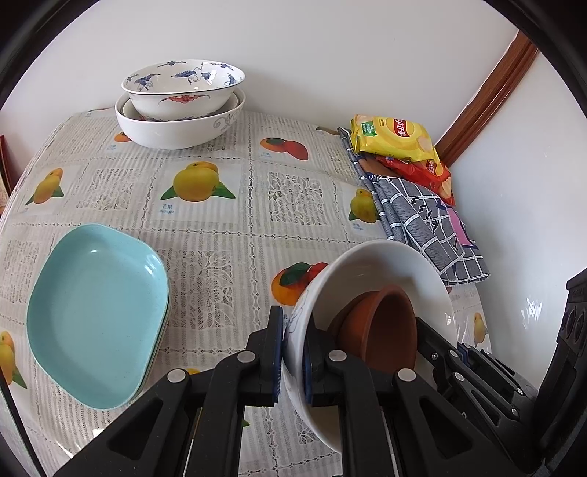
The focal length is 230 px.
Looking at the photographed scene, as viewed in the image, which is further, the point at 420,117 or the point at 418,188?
the point at 420,117

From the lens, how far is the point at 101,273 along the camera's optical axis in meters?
0.154

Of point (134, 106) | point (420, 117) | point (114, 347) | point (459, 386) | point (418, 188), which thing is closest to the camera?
point (459, 386)

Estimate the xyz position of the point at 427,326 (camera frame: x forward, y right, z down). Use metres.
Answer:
(0.128, 0.094, 0.048)

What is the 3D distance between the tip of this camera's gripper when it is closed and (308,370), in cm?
5.7

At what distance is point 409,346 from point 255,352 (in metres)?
0.102

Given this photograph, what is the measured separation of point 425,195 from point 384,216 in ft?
0.360

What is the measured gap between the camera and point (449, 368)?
0.097 meters

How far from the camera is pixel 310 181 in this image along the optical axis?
0.314 meters

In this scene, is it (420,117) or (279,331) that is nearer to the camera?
(279,331)

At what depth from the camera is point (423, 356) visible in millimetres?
128

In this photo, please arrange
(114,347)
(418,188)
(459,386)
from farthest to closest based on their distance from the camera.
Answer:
1. (418,188)
2. (114,347)
3. (459,386)

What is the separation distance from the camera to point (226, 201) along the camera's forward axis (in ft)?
0.820

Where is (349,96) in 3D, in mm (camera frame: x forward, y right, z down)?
(385, 127, -341)

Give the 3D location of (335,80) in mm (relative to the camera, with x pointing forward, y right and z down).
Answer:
(350, 93, -355)

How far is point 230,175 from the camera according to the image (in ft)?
0.872

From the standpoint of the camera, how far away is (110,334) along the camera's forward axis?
5.47 inches

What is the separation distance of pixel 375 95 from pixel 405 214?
0.315 meters

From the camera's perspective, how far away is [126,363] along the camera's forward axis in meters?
0.134

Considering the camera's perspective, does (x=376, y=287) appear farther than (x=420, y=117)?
No

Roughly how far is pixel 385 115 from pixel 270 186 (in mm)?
385

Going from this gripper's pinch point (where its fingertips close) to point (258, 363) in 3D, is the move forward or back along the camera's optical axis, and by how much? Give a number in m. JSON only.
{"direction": "back", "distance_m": 0.055}

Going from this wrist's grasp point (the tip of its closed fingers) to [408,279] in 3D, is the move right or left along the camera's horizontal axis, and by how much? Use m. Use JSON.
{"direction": "right", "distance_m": 0.081}

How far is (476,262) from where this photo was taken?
13.18 inches

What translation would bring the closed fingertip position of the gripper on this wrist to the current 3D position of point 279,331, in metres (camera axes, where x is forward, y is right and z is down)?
(-0.037, -0.004, -0.002)

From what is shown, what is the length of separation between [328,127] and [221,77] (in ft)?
0.882

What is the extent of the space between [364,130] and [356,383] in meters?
0.419
